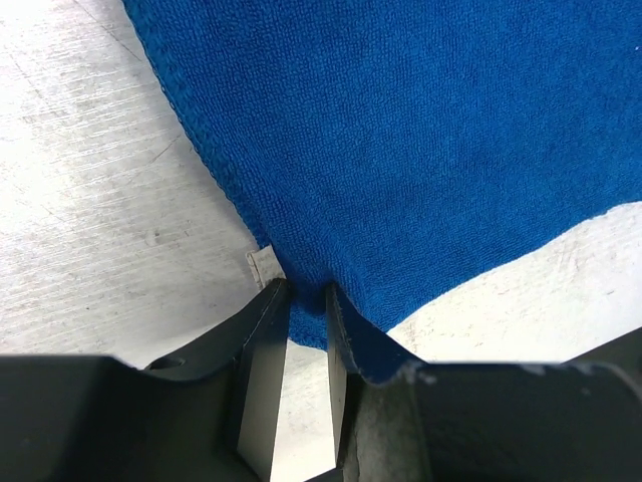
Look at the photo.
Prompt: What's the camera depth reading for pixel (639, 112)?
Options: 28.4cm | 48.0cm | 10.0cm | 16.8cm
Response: 16.8cm

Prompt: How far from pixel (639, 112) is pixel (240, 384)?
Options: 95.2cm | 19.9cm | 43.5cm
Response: 19.9cm

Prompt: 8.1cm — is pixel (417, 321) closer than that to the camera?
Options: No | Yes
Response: No

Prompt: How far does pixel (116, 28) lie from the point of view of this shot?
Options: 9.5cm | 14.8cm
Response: 9.5cm

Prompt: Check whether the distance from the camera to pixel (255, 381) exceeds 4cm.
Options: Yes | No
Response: Yes

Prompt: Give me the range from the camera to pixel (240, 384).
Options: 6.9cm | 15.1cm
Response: 6.9cm

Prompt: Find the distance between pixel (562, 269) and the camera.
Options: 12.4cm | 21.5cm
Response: 21.5cm

